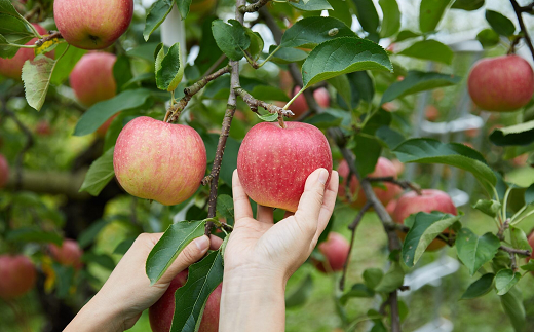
Is the camera more than 0.5 m away from the green leaf at (447,157)?
Options: Yes | No

Yes

Is the ripe red apple at (280,161) further back in the scene than the surface at (482,285)?
Options: No | Yes

No

Find which of the surface at (419,50) and the apple being picked at (159,160) lies farther from the camera.
Options: the apple being picked at (159,160) | the surface at (419,50)

the surface at (419,50)

what is distance of the surface at (493,78) to the camera
Options: 0.86 m | 0.44 m | 0.23 m

0.86 m

Is it more than 0.4 m from the camera to the surface at (167,135)?
Options: No | Yes

Yes

Say how far the ripe red apple at (280,161) is from the apple being picked at (159,160).
Options: 0.05 m | 0.07 m | 0.11 m | 0.03 m

0.11 m

